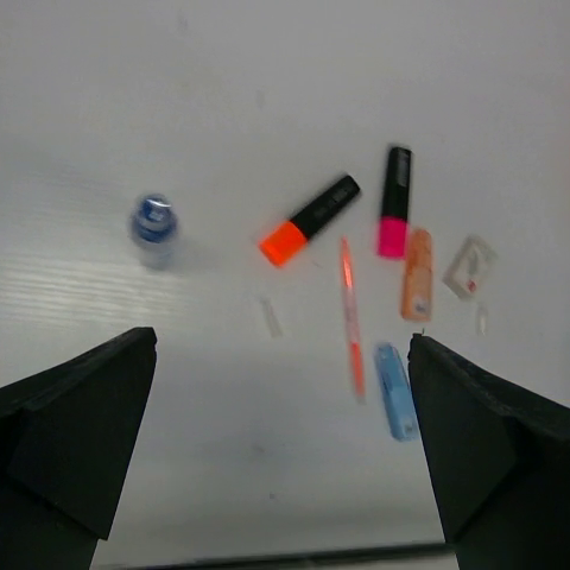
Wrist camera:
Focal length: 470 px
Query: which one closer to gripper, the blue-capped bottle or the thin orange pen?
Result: The blue-capped bottle
